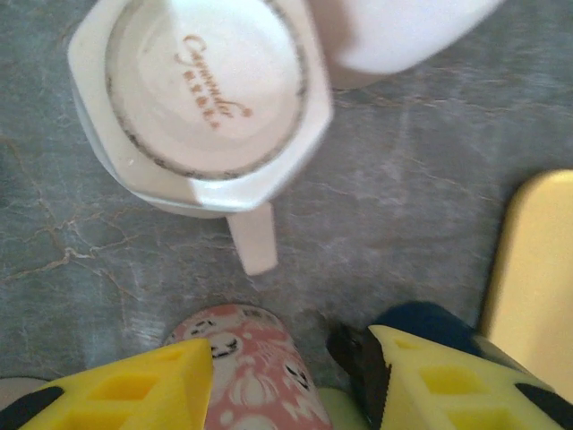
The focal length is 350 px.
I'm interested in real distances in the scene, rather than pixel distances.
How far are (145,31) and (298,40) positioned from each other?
3.5cm

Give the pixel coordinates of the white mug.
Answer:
(201,98)

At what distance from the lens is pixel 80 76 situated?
76mm

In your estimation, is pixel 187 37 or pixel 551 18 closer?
pixel 187 37

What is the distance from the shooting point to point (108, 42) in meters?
0.07

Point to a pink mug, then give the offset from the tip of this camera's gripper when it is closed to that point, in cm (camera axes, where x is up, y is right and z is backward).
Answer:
[252, 367], offset (-3.1, -1.4, -5.9)

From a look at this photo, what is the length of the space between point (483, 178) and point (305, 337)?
158 millimetres

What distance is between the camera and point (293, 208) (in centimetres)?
20.8

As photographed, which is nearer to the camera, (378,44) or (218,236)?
(378,44)

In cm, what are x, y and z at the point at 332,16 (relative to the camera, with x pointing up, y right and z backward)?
(7.5, 1.9, -13.1)

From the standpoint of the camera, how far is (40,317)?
0.19 m

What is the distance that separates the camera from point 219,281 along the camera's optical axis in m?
0.21

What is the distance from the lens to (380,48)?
132mm

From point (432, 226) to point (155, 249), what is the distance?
6.84 inches

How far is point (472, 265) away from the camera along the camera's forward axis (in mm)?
244

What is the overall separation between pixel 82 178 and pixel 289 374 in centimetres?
14.1

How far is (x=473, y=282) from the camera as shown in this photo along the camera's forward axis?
248mm

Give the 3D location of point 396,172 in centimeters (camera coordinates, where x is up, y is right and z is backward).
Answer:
(2.7, 7.1, -21.8)

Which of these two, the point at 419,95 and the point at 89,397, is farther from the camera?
the point at 419,95
